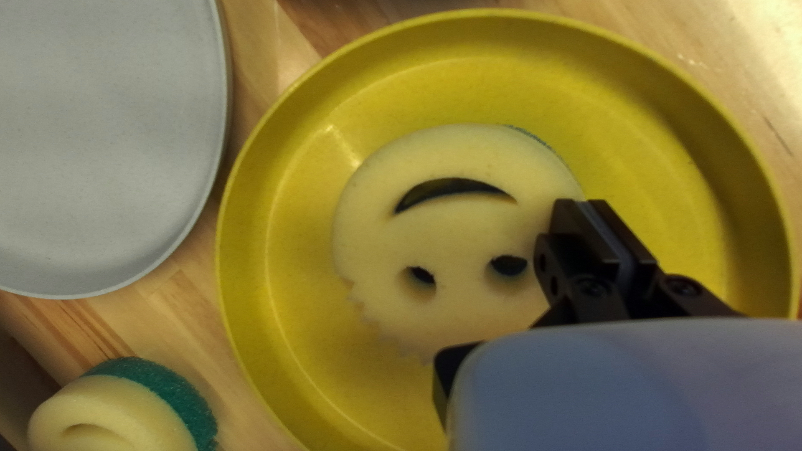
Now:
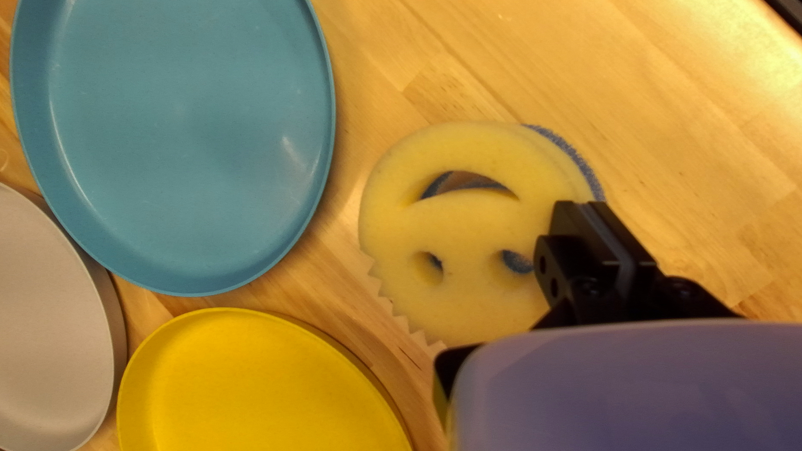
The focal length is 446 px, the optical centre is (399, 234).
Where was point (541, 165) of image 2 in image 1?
moved
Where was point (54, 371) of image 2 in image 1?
[82, 162]
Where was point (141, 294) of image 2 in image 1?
[272, 19]
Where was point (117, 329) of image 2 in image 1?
[231, 71]
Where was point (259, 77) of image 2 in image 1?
out of view
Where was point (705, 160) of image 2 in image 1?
out of view
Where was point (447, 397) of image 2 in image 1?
on the gripper
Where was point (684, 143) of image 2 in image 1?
out of view
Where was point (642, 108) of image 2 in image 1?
out of view
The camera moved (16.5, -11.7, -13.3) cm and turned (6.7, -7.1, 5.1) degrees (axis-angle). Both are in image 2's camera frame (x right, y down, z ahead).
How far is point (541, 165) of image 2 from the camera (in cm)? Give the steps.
Match in image 1: it moved, so can't triangulate
Depth by eye: about 15.9 cm
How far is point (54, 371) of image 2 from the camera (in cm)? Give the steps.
Match in image 1: (82, 162)
Lens distortion: small
Without the rotation = (82, 162) rotated by (-6.7, 7.1, -5.1) degrees = (158, 242)
Disparity in y = 242 - 371 = -129 px
Pixels from centre = 242 - 234 = 8 px
Depth = (focal length * move down - pixels from centre * move ahead) / disparity = (446 * (-11.7) - 8 * (-13.3)) / (-129) = (-5218.2 - (-106.4)) / (-129) = -5111.8 / (-129) = 39.6 cm
